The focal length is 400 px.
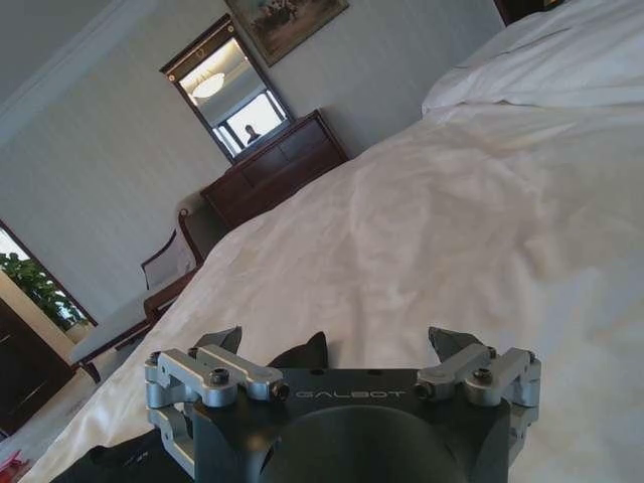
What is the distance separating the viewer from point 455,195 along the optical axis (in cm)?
58.2

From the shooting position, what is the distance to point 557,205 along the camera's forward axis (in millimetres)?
396

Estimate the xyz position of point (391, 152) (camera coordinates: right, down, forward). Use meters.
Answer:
(0.194, -0.243, 1.029)

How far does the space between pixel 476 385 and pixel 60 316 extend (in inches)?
235.64

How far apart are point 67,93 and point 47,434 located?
9.639ft

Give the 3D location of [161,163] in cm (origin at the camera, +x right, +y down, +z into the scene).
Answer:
(-144.6, -76.1, 364.6)

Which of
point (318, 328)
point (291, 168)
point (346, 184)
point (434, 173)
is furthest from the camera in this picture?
point (291, 168)

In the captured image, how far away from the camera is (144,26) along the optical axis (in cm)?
325.4

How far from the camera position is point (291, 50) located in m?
3.242

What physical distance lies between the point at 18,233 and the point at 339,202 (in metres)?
4.329

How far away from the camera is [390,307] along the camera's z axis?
43.2 cm

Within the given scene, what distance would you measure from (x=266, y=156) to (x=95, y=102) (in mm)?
1735

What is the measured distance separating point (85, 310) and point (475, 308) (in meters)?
4.774

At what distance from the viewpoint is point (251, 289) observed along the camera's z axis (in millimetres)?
777

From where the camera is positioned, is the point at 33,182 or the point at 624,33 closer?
the point at 624,33

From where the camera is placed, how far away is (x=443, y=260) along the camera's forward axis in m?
0.446

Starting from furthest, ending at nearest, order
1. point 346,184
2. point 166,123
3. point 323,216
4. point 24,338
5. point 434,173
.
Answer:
point 24,338
point 166,123
point 346,184
point 323,216
point 434,173

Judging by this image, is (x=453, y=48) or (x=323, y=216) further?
(x=453, y=48)

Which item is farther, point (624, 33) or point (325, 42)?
point (325, 42)

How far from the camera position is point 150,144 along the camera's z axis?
3590 millimetres

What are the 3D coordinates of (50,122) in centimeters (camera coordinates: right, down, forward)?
(-244.1, -113.0, 357.8)

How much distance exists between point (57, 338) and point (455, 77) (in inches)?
208.47

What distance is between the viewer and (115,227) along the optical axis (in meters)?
3.898
